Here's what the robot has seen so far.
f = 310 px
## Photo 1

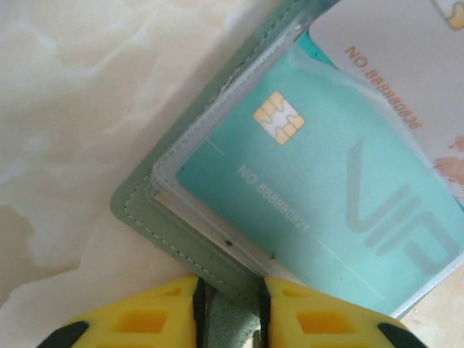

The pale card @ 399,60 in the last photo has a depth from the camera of 3 in.
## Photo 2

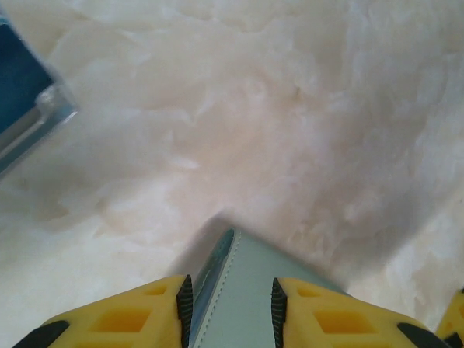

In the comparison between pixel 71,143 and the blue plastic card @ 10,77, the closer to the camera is the blue plastic card @ 10,77.
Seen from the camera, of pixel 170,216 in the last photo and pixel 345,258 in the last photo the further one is pixel 345,258 in the last photo.
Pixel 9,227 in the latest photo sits 5 in from the camera.
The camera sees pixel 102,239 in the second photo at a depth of 6 in.
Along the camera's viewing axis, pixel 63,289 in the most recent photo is 6 in out.
